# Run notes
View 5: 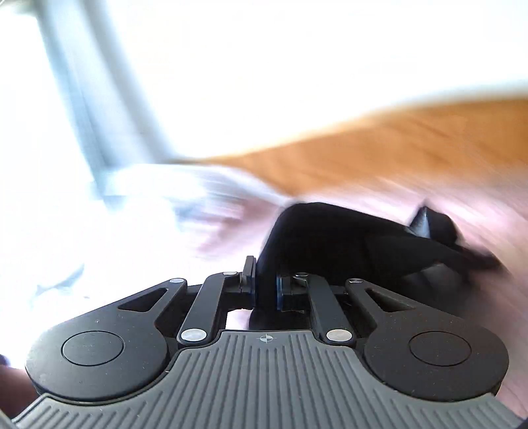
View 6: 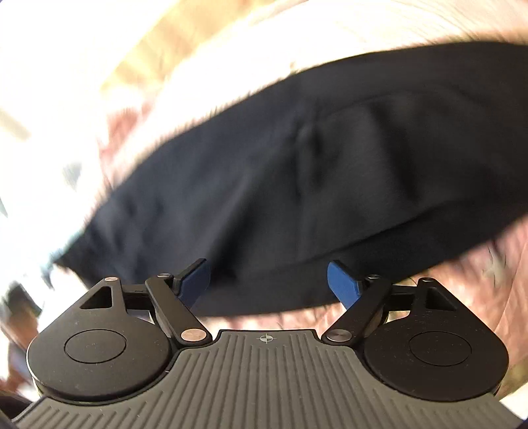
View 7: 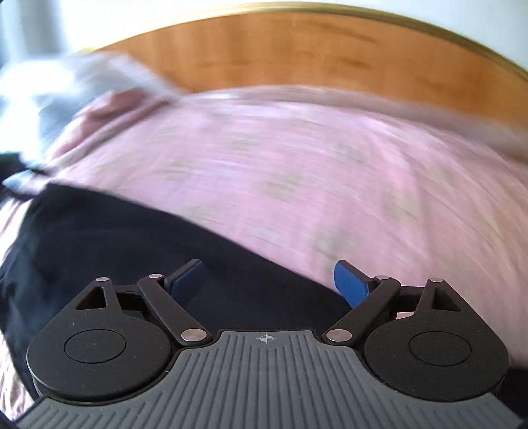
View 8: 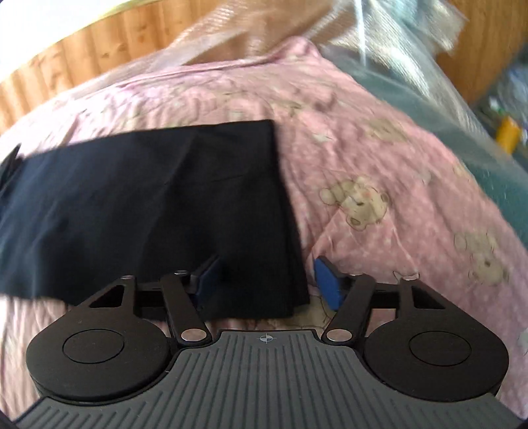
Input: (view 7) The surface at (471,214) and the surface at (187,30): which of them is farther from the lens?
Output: the surface at (187,30)
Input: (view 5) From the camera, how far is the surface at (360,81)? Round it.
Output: 41 centimeters
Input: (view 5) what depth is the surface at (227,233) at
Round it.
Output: 76 centimeters
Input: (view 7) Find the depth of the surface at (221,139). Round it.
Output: 44 centimeters
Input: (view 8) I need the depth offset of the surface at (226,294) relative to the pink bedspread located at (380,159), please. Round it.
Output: -10 centimeters
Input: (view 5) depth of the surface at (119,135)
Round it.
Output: 96 centimeters
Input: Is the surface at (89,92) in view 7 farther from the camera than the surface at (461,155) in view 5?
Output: yes
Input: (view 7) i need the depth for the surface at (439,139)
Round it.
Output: 38 centimeters
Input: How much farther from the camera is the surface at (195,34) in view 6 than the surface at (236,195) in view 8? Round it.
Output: 33 centimeters
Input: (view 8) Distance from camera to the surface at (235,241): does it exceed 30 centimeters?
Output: no
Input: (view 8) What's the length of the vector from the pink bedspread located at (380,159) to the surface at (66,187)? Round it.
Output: 34 centimeters
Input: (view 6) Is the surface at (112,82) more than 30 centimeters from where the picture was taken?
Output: yes
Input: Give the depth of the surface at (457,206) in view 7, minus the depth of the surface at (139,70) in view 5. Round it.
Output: -53 centimeters
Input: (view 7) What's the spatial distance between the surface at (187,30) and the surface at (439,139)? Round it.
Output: 57 centimeters
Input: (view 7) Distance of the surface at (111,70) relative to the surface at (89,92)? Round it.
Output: 11 centimeters
